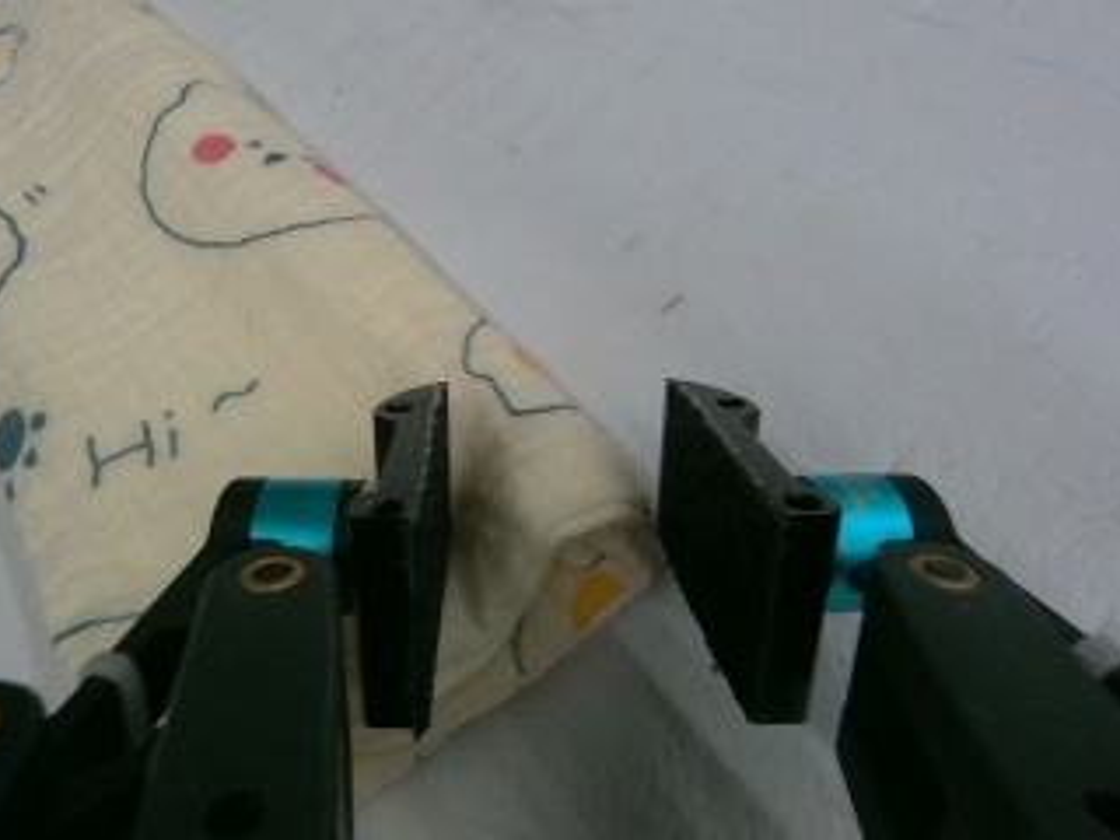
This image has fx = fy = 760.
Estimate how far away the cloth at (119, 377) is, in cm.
14.4
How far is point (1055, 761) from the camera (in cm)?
4.8
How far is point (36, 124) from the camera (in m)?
0.18
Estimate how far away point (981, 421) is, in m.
0.10
